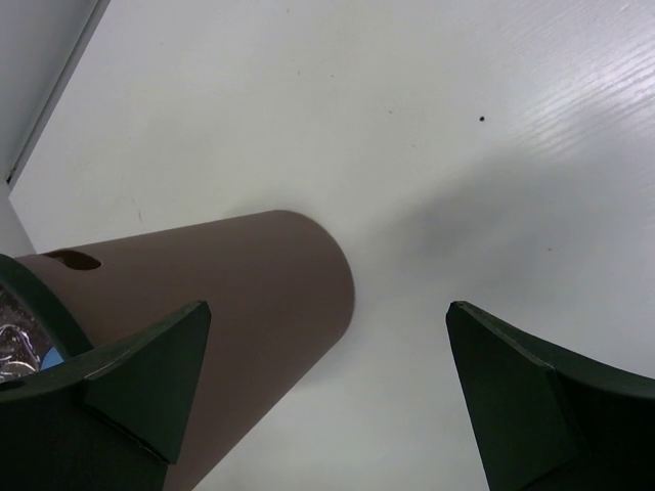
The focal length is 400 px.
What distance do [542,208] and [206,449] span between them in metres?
0.262

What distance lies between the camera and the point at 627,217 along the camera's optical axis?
0.848ft

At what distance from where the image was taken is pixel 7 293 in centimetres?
17.5

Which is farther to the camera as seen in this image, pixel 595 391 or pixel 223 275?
pixel 223 275

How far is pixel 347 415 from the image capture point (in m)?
0.435

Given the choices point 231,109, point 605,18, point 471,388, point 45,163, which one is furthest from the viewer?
point 45,163

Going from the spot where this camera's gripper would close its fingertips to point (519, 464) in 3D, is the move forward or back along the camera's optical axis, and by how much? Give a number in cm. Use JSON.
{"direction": "back", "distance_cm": 5.5}

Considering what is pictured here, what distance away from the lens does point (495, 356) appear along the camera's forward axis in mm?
106

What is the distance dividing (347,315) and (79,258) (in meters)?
0.239

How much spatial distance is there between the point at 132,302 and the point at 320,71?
255 millimetres

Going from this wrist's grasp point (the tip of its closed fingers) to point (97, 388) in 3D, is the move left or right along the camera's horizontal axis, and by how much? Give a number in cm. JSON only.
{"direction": "left", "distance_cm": 4.4}

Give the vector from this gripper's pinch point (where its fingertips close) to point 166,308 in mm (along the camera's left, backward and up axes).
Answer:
(80, -48, -7)

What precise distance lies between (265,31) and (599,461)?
39.7cm

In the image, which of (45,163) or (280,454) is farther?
(45,163)

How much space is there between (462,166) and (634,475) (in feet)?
0.881

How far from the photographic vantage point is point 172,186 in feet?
1.615

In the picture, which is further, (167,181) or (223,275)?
(167,181)

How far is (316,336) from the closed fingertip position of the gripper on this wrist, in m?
0.174

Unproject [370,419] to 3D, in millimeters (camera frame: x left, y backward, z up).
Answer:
(-38, -419, -177)

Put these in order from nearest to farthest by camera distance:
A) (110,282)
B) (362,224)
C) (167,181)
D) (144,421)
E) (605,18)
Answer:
1. (144,421)
2. (110,282)
3. (605,18)
4. (362,224)
5. (167,181)

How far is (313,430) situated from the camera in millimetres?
470

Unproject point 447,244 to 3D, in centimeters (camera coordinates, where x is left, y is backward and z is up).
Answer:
(-9.2, -32.7, 0.4)

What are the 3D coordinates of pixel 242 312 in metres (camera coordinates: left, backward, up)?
(0.054, -0.236, -0.036)

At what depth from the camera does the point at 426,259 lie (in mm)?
341

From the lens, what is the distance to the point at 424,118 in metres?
0.312

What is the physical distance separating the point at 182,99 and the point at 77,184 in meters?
0.288

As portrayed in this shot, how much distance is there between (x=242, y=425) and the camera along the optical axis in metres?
0.229
